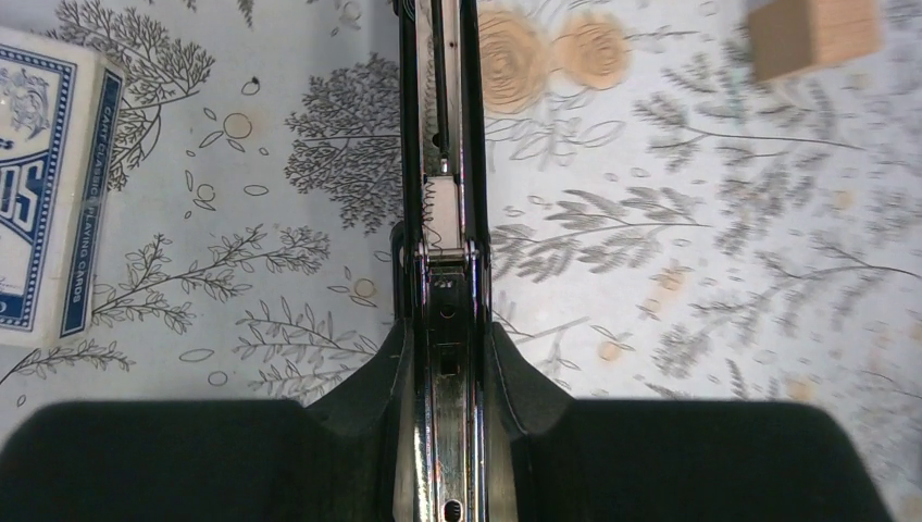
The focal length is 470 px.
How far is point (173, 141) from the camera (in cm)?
15.8
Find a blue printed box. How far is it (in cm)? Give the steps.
Location: (59, 81)
Edges: (61, 42), (61, 337)
Apparent size = 337 − 42 = 295 px
Physical size ≈ 8.7 cm
Depth = focal length × physical size ÷ apparent size = 470 × 8.7 ÷ 295 = 13.9 cm
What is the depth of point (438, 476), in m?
0.129
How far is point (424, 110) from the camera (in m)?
0.133
